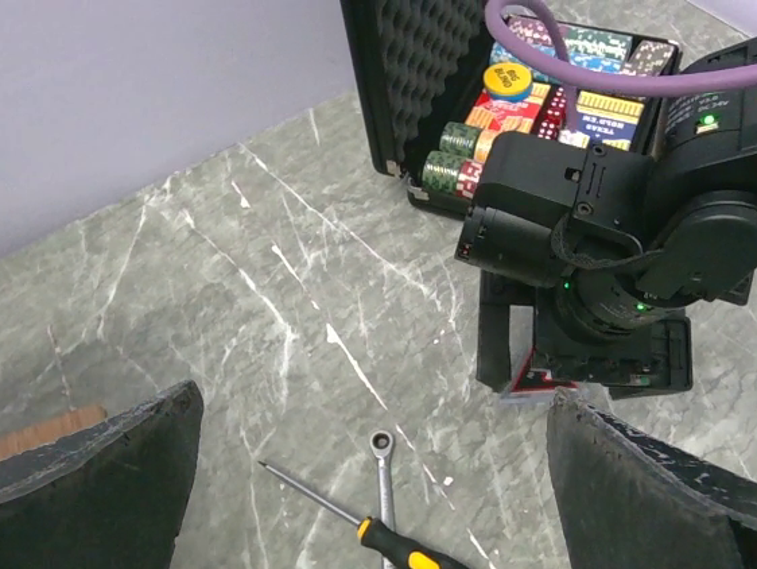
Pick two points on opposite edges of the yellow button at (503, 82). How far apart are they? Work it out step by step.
True span ~ 5.0 cm
Edges: (484, 82), (531, 82)
Span in the image = 531 - 484 = 47 px
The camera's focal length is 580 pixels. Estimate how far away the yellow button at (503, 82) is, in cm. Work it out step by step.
Depth = focal length * true span / span in the image = 580 * 5.0 / 47 = 61.7 cm
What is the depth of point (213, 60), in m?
0.579
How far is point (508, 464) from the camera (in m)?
0.443
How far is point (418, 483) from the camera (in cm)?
44.2
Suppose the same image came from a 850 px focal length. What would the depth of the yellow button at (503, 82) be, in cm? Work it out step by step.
Depth = focal length * true span / span in the image = 850 * 5.0 / 47 = 90.4 cm
